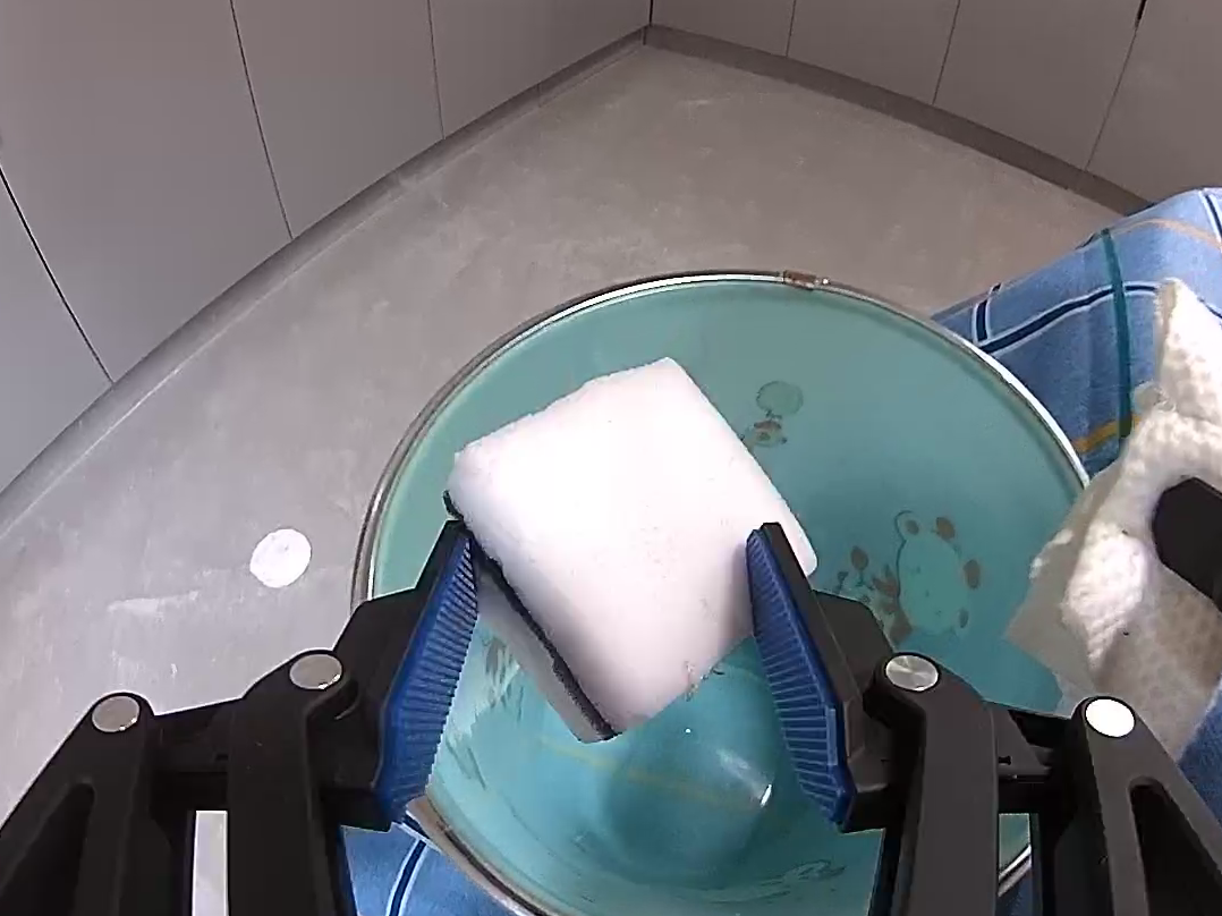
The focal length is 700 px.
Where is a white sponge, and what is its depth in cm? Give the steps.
Position in the image: (627, 535)
Opposite edges: (531, 415), (713, 668)
Span in pixels = sqrt((713 - 531)^2 + (668 - 415)^2) = 312 px
True span ≈ 5.2 cm
Depth = focal length * true span / span in pixels = 700 * 5.2 / 312 = 11.7 cm
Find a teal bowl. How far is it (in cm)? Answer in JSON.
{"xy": [970, 404], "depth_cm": 22.5}
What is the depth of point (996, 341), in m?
0.304
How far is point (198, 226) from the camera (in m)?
0.910
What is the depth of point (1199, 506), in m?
0.091
